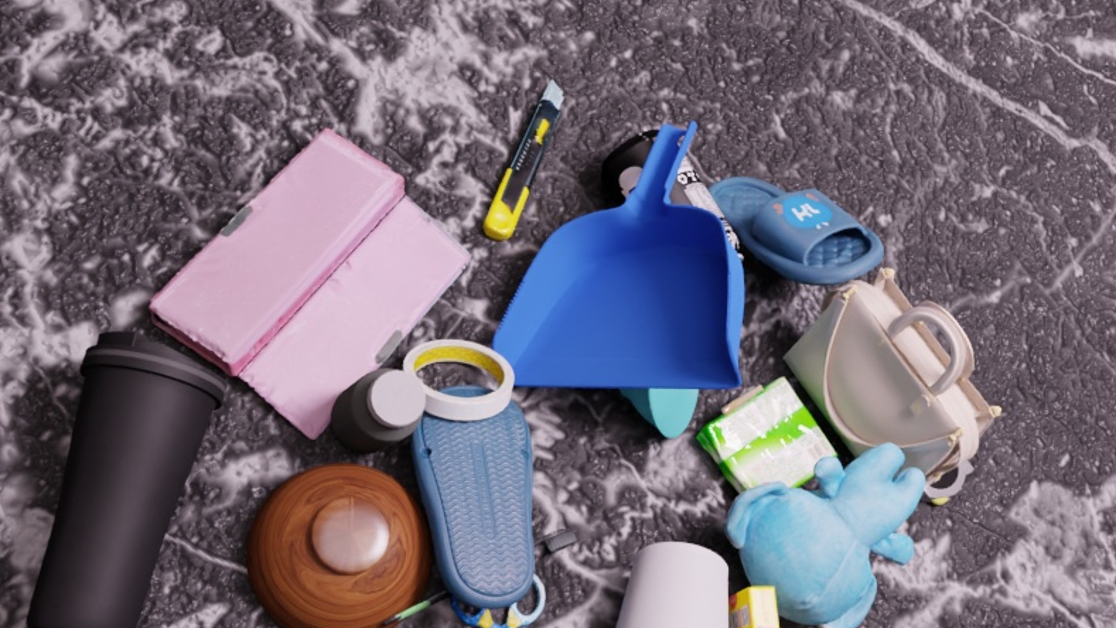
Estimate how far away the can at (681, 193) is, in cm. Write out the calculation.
Edge pixels: (601, 182), (738, 239)
Real size ≈ 14.0 cm
Size in pixels = sqrt((738 - 601)^2 + (239 - 182)^2) = 148 px
Focal length ≈ 1300 px
Depth = focal length * real size / size in pixels = 1300 * 14.0 / 148 = 123.0 cm
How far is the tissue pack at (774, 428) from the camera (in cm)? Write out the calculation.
Edge pixels: (736, 398), (799, 487)
Real size ≈ 10.0 cm
Size in pixels = sqrt((799 - 736)^2 + (487 - 398)^2) = 109 px
Depth = focal length * real size / size in pixels = 1300 * 10.0 / 109 = 119.3 cm
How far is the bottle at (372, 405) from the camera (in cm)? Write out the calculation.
Edge pixels: (331, 410), (424, 410)
Real size ≈ 7.4 cm
Size in pixels = 424 - 331 = 93 px
Depth = focal length * real size / size in pixels = 1300 * 7.4 / 93 = 103.4 cm
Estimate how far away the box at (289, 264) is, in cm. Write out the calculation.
Edge pixels: (402, 177), (228, 373)
Real size ≈ 22.3 cm
Size in pixels = sqrt((402 - 228)^2 + (373 - 177)^2) = 262 px
Depth = focal length * real size / size in pixels = 1300 * 22.3 / 262 = 110.6 cm
